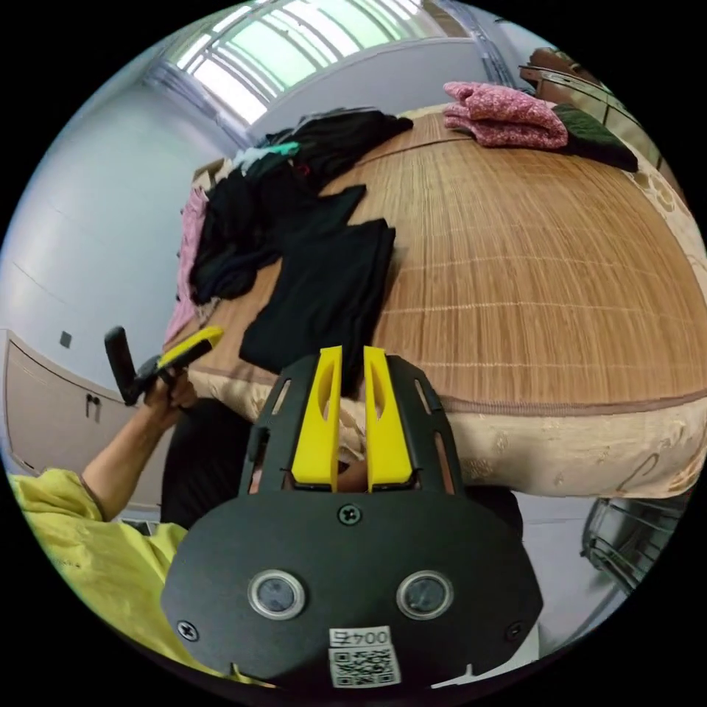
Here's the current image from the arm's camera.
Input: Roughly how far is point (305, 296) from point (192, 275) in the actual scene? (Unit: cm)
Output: roughly 73.4 cm
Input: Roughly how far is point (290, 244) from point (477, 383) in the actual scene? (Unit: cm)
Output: roughly 57.0 cm
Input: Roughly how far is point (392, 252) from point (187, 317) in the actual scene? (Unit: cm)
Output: roughly 112.1 cm
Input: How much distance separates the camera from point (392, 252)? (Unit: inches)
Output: roughly 12.9 in
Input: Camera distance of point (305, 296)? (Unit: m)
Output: roughly 0.337 m
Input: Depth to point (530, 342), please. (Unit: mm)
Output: roughly 173 mm
